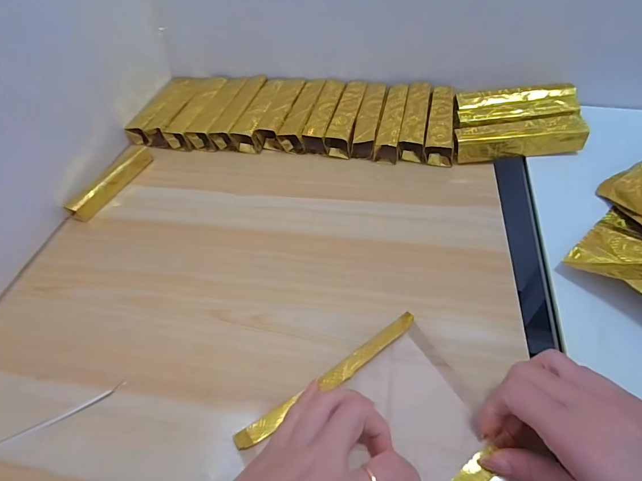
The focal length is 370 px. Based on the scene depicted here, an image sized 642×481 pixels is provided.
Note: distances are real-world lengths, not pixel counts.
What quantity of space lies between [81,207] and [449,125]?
0.417m

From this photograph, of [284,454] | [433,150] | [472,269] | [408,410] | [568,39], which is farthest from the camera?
[568,39]

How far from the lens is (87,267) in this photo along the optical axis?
372 mm

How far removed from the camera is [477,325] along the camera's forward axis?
30.3 cm

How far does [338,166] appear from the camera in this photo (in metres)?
0.433

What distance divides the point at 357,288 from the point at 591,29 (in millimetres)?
784

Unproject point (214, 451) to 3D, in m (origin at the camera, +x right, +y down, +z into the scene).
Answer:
(-0.069, 0.136, 0.255)

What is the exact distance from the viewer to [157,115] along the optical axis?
48.2 centimetres

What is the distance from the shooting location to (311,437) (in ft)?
0.741

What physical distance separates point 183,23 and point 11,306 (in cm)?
41.6

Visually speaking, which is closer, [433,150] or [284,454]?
[284,454]

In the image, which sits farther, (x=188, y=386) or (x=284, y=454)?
(x=188, y=386)

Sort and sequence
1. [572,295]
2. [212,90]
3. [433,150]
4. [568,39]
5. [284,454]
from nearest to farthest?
[284,454] → [572,295] → [433,150] → [212,90] → [568,39]

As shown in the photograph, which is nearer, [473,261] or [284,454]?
[284,454]

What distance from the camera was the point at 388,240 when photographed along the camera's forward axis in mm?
372

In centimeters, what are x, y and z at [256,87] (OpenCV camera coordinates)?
(-8.9, -21.4, 50.3)

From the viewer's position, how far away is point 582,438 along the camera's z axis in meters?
0.187

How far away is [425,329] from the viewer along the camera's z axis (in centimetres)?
31.0

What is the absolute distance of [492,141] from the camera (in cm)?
38.9

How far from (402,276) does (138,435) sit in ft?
0.783

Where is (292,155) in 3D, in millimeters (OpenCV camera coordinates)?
(-34, -106, 450)

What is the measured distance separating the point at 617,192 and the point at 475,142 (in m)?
0.139

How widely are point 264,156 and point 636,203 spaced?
0.386 metres
